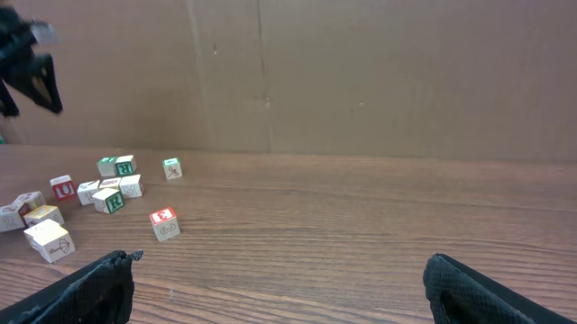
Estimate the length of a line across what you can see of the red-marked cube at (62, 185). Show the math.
Actual size ~ 4.0 cm
Opposite edges: (59, 176), (66, 198)
Apparent size = sqrt((66 - 59)**2 + (198 - 176)**2) = 23 px
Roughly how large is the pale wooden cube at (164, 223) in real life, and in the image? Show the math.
Actual size ~ 3.8 cm
Opposite edges: (160, 211), (169, 237)
Apparent size = sqrt((169 - 160)**2 + (237 - 211)**2) = 28 px
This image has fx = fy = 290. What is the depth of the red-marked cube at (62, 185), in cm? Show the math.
Depth = focal length * actual size / apparent size = 290 * 4.0 / 23 = 50.4 cm
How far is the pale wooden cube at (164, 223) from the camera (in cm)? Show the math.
Depth = focal length * actual size / apparent size = 290 * 3.8 / 28 = 39.4 cm
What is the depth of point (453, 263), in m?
0.083
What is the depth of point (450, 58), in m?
0.504
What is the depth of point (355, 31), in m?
0.521
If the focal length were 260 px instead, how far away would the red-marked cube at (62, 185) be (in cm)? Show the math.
Depth = focal length * actual size / apparent size = 260 * 4.0 / 23 = 45.2 cm
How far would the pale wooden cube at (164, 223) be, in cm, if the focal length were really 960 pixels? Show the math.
Depth = focal length * actual size / apparent size = 960 * 3.8 / 28 = 130.3 cm
